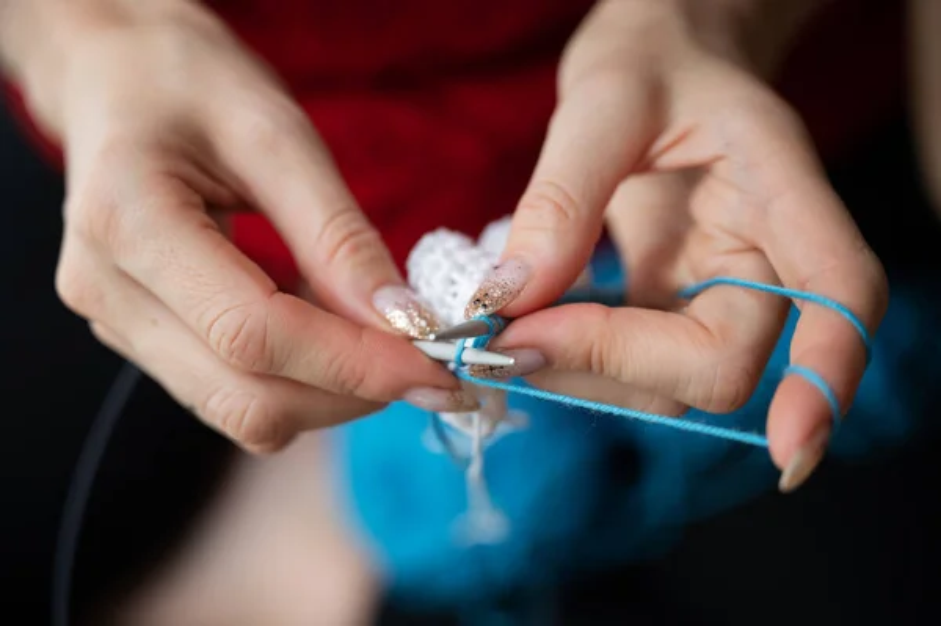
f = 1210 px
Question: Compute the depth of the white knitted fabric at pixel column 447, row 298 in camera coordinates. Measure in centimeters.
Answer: 47.2 cm

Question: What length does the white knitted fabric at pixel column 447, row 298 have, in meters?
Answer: 0.125 m

